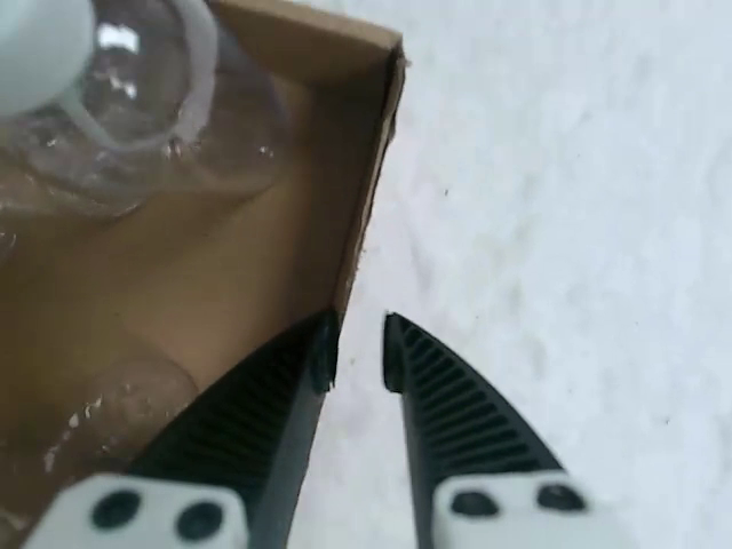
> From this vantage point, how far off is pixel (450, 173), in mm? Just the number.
174
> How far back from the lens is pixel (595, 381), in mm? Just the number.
177
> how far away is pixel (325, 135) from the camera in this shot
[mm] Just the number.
175
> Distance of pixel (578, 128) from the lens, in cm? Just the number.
17.4
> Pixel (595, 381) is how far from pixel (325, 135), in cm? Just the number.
12.4
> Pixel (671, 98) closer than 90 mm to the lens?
no
